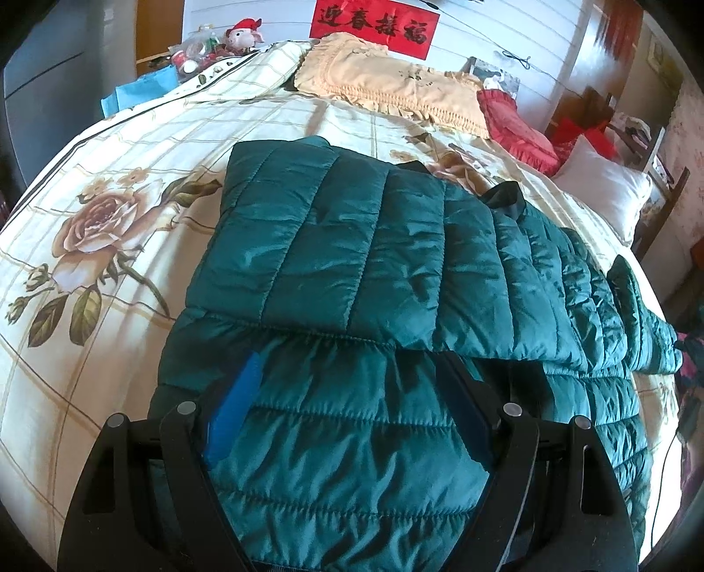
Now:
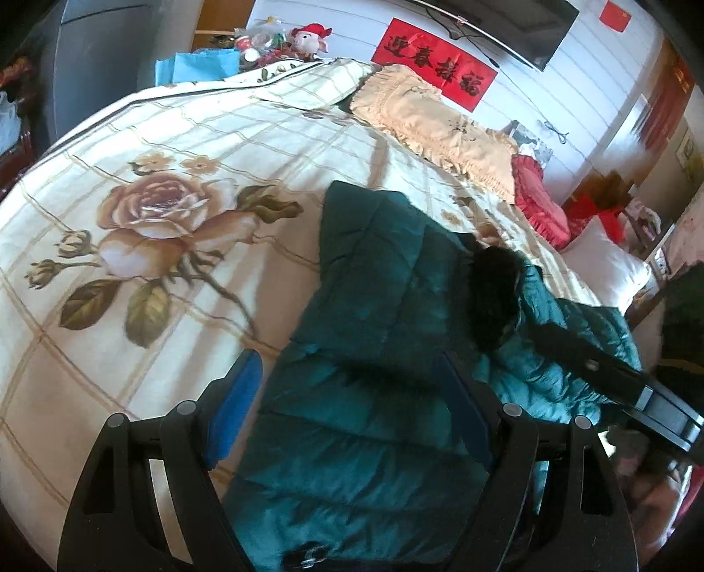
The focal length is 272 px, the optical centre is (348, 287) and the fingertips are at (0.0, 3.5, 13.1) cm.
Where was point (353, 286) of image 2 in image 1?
[232, 236]
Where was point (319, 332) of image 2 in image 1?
[202, 293]
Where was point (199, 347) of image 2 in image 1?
[120, 334]
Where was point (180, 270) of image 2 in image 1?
[109, 271]
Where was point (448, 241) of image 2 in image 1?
[364, 165]
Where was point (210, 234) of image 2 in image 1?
[135, 233]
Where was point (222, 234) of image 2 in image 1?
[145, 229]
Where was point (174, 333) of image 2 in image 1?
[101, 327]
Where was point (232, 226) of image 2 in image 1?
[154, 220]
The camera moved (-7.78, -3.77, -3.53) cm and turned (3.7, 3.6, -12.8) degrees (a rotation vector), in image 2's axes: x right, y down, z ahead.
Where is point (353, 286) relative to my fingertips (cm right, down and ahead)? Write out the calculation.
Match in image 1: (232, 236)
Lens distortion: small
Without the rotation = (232, 236) rotated by (-3.7, -3.6, 12.8) degrees = (226, 226)
Shift in x = 226 - 353 = -127 px
Pixels from centre = 226 - 348 = -122 px
Depth = (focal length * move right - pixels from centre * move ahead) / shift = (272 * (-7.78) - (-122) * (-3.53)) / (-127) = (-2116.16 - 430.66) / (-127) = -2546.82 / (-127) = 20.1 cm
Right of the camera = (x - centre x) * depth / focal length = (353 - 348) * 20.1 / 272 = 0.4 cm
Down from the camera = (y - centre y) * depth / focal length = (286 - 287) * 20.1 / 272 = -0.1 cm
Offset = (right, down, depth) - fingertips = (0.4, -0.1, 20.1) - (0.0, 3.5, 13.1) = (0.4, -3.6, 7.0) cm
Between the fingers? no
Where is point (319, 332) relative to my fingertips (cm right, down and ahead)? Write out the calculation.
Match in image 1: (202, 293)
Lens distortion: too large to triangulate
Depth by eye ≈ 17.5 cm
Right of the camera = (x - centre x) * depth / focal length = (319 - 348) * 17.5 / 272 = -1.9 cm
Down from the camera = (y - centre y) * depth / focal length = (332 - 287) * 17.5 / 272 = 2.9 cm
Offset = (right, down, depth) - fingertips = (-1.9, 2.9, 17.5) - (0.0, 3.5, 13.1) = (-1.9, -0.6, 4.4) cm
Between the fingers? no
